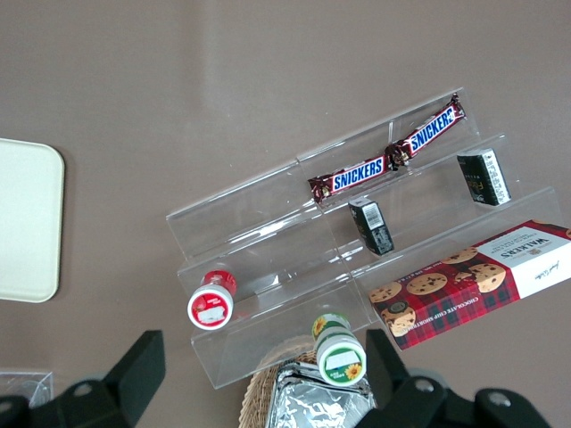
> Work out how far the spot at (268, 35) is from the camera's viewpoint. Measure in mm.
I'd estimate 538 mm.
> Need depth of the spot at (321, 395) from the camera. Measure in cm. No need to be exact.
Its depth is about 52 cm.
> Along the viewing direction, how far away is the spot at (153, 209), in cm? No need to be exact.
That's 56 cm.
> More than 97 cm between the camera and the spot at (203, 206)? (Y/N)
N.
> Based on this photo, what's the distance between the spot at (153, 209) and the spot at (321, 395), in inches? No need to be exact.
About 15 in, straight-line.
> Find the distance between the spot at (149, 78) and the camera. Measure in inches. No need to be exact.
About 21 in from the camera.
